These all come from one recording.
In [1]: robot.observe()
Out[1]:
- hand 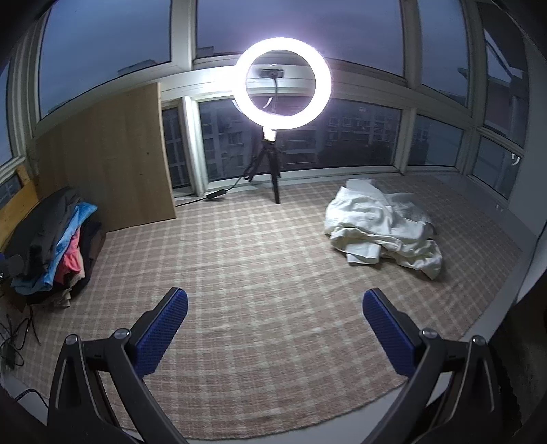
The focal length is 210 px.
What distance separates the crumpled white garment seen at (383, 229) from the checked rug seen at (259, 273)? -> About 0.291 m apart.
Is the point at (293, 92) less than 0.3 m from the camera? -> no
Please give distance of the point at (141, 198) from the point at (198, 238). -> Around 0.225 m.
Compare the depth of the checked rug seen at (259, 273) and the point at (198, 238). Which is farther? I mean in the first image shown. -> The point at (198, 238) sits farther back.
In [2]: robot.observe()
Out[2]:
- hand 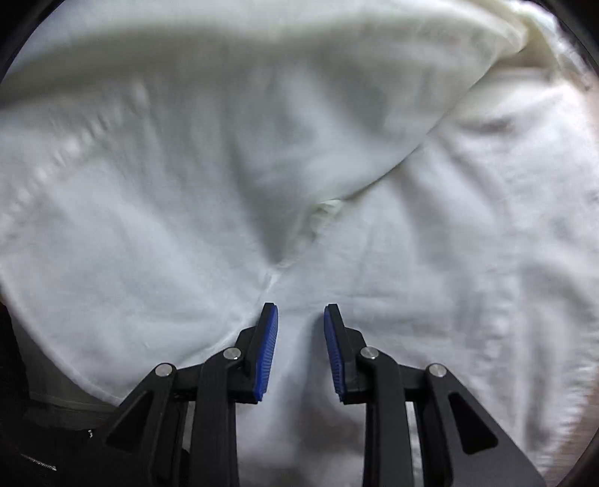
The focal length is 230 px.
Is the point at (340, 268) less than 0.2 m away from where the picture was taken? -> yes
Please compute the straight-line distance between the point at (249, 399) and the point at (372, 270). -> Just about 0.099 m.
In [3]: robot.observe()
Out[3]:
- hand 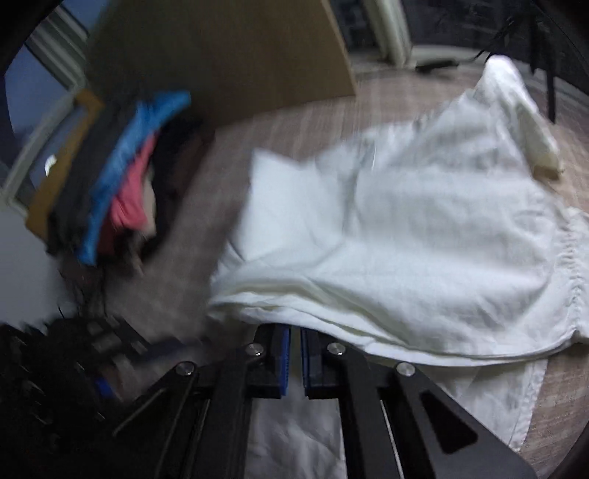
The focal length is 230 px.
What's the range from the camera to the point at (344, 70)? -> 0.234 m or so.
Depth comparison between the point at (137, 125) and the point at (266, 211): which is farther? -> I think the point at (137, 125).
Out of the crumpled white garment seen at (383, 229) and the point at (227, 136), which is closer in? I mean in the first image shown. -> The crumpled white garment seen at (383, 229) is closer to the camera.
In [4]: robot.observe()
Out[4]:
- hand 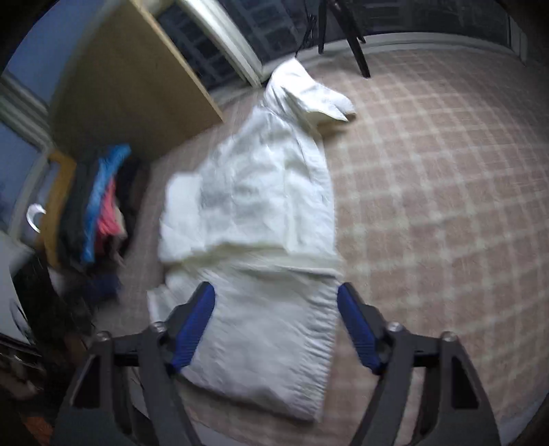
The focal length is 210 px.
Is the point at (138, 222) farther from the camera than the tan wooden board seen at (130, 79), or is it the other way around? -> The point at (138, 222), I'd say.
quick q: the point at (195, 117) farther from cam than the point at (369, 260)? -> yes
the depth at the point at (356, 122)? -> Roughly 0.260 m.
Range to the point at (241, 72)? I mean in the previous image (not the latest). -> The camera is 0.275 m from the point at (241, 72).
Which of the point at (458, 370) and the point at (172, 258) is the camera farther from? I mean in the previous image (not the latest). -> Farther: the point at (172, 258)
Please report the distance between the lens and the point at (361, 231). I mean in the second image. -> 0.144 m from the camera.
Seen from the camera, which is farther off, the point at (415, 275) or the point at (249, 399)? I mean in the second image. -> My answer is the point at (415, 275).
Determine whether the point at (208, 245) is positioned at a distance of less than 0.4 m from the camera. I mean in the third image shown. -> yes
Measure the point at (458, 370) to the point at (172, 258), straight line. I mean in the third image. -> About 0.320 m apart.
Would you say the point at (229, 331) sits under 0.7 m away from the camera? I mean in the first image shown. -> yes
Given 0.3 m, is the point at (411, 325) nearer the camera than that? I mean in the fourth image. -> yes
